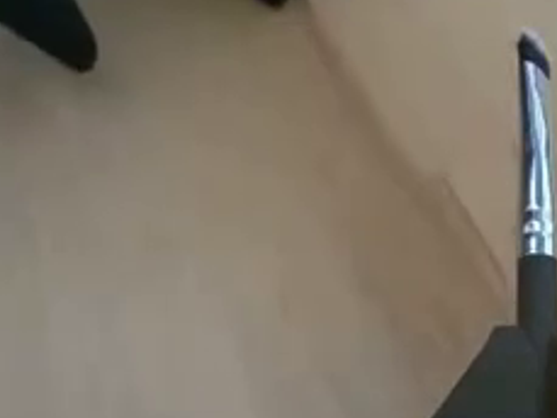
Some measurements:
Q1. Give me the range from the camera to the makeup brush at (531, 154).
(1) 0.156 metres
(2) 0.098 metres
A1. (1)

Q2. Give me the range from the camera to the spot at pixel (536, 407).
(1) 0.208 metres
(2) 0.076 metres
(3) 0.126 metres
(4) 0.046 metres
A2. (2)

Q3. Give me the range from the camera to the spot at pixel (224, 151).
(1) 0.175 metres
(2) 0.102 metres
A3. (1)

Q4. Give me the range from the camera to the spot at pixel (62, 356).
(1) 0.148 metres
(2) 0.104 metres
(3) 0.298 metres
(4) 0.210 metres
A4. (1)

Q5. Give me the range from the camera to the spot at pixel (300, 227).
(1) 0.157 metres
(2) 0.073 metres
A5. (1)

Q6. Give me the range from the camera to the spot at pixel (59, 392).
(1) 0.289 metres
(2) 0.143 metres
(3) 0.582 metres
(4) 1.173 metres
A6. (2)

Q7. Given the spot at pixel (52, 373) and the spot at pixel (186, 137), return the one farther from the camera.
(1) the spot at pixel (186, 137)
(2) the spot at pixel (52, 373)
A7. (1)

